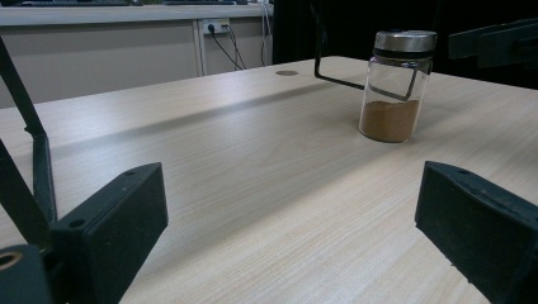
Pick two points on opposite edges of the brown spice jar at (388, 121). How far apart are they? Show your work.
True size ≈ 4.1 cm
Edges: (388, 103), (388, 141)
Apparent size = 141 - 103 = 38 px
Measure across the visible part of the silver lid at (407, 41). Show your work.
True size ≈ 5.2 cm
Edges: (376, 41), (435, 41)
Apparent size = 435 - 376 = 59 px
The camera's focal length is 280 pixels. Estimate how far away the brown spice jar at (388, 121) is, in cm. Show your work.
Distance = focal length × true size / apparent size = 280 × 4.1 / 38 = 30.2 cm
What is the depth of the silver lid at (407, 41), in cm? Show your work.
Distance = focal length × true size / apparent size = 280 × 5.2 / 59 = 24.7 cm
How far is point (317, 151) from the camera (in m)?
0.279
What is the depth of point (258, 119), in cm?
35.3
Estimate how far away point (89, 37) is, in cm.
133.0
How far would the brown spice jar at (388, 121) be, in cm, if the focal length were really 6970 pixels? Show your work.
Distance = focal length × true size / apparent size = 6970 × 4.1 / 38 = 752.0 cm
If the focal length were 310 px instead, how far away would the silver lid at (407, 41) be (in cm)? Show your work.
Distance = focal length × true size / apparent size = 310 × 5.2 / 59 = 27.3 cm
